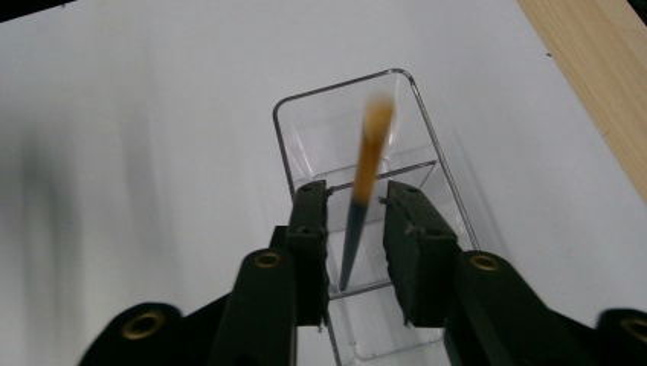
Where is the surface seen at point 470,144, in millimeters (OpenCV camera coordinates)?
(106, -28, 238)

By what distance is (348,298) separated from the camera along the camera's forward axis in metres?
0.211

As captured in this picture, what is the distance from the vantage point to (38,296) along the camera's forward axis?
0.235 meters

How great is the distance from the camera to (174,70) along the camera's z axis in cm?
28.1

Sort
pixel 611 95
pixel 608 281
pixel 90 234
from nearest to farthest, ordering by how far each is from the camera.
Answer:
pixel 608 281, pixel 90 234, pixel 611 95

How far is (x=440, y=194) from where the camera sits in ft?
0.739

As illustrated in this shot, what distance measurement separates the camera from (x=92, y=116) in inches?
10.84

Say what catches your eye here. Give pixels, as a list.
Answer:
- brush (365,179)

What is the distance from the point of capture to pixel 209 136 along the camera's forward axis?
0.851 ft

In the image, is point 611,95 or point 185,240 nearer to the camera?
point 185,240

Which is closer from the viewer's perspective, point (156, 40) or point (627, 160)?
point (627, 160)

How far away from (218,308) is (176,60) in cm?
27.4

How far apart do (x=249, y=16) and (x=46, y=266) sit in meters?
0.254

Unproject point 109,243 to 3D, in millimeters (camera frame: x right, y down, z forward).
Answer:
(-157, 44, 241)

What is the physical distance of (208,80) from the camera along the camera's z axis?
0.275 metres

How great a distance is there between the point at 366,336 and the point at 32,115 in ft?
1.060

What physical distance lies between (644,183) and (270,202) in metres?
0.277

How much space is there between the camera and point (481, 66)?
0.839 feet
